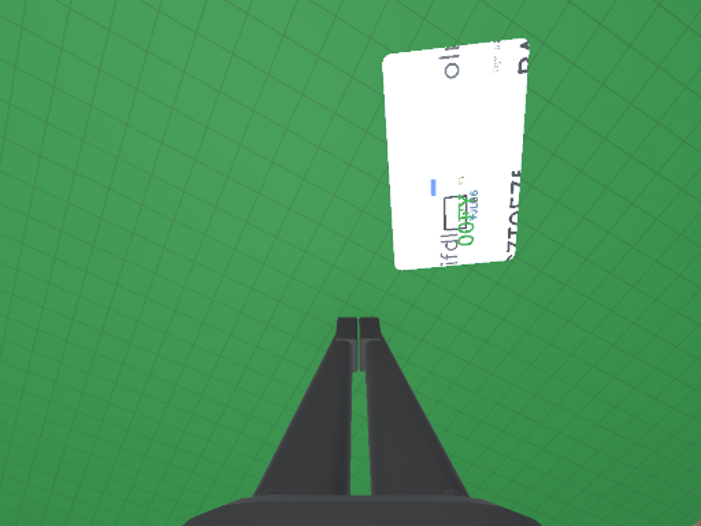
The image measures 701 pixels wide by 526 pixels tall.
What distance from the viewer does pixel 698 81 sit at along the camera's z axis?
0.123 m

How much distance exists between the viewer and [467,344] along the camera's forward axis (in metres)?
0.162

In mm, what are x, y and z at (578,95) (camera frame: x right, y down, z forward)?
(88, -65, 125)

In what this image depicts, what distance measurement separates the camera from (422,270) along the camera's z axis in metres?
0.149

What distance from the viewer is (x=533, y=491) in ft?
0.645

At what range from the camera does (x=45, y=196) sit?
0.139 meters

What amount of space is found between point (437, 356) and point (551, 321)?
0.057 metres

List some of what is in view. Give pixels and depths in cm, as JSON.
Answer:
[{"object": "card", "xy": [455, 151], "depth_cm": 13.1}]

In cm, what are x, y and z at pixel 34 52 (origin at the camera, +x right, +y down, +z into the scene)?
(-11.8, -7.9, 12.1)

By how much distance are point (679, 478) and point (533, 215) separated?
19.6 centimetres

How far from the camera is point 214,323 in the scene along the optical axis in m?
0.159

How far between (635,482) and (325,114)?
0.889ft

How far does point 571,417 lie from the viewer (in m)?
0.177

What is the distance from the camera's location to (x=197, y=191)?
138 mm
